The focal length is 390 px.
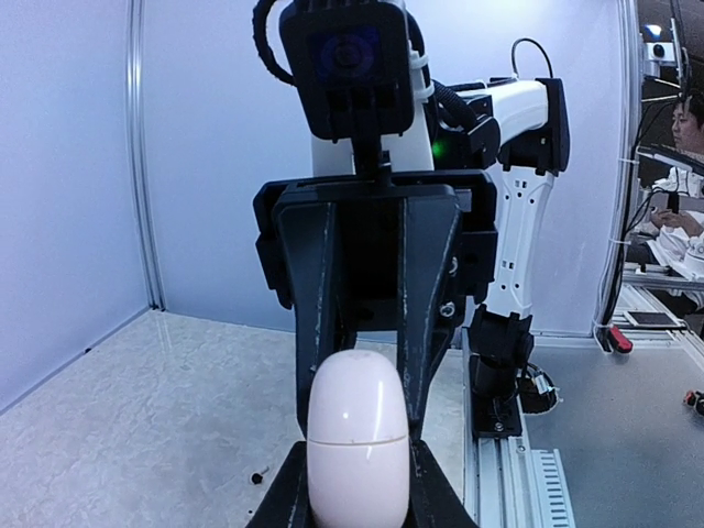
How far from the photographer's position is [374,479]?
67 mm

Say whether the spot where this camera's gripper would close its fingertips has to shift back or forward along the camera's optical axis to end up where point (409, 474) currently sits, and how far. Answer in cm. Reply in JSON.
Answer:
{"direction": "back", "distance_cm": 2.0}

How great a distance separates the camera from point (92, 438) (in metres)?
0.428

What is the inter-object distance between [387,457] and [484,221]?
0.360ft

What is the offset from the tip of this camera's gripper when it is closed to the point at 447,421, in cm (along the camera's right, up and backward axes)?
(13.0, -16.8, -40.8)

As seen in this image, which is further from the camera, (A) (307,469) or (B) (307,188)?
(B) (307,188)

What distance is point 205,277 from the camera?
0.859 meters

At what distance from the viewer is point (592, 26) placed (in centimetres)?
51.6

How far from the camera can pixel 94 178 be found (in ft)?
2.226

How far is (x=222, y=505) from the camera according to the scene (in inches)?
14.20

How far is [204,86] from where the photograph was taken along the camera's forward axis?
0.714 m

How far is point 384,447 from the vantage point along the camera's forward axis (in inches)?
2.76

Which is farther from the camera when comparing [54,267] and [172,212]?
[172,212]

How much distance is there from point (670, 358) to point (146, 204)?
1194mm

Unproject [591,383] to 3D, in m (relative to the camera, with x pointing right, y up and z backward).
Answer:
(0.398, -0.198, -0.545)

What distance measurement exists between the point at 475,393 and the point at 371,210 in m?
0.487

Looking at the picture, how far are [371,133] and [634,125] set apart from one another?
680 millimetres

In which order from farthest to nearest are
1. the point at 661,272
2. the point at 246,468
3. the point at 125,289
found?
the point at 661,272 > the point at 125,289 > the point at 246,468

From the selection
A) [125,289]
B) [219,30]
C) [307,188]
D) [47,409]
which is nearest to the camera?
[307,188]

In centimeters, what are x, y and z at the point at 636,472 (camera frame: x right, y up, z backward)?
(36.2, -26.5, -35.4)

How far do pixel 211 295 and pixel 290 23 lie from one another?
2.800ft

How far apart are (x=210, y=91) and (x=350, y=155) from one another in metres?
0.707

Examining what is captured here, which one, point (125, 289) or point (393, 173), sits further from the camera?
point (125, 289)

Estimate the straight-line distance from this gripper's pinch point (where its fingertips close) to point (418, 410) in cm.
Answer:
2.0

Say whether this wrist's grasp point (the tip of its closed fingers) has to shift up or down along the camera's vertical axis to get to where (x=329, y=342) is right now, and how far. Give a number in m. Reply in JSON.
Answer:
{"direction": "up", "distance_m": 0.028}

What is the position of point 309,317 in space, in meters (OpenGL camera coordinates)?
(-0.013, -0.015, -0.112)

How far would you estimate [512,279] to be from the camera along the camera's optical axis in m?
0.464
